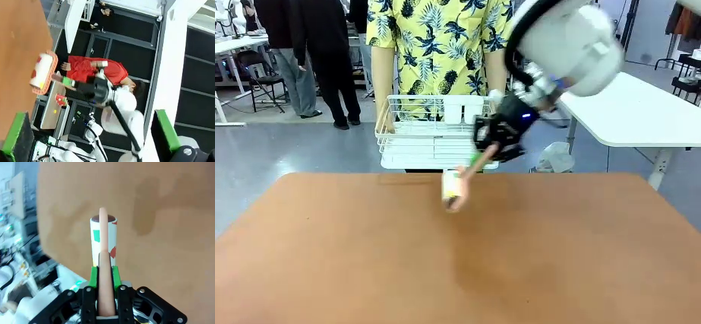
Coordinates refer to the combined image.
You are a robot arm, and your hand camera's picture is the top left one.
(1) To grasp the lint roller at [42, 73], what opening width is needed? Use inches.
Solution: 2.3 inches
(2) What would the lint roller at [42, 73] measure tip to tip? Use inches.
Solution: 5.5 inches
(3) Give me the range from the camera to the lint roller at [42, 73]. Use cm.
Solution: 65.4 centimetres
